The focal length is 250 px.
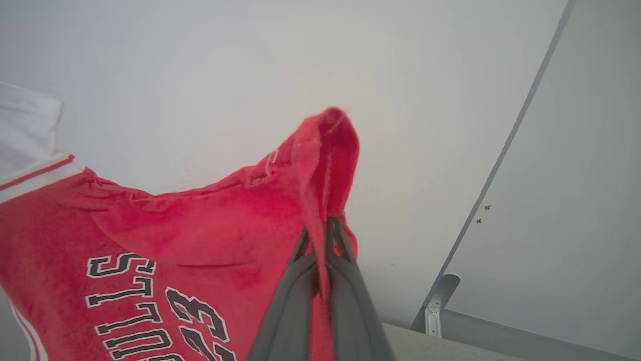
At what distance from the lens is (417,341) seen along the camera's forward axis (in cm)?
40.4
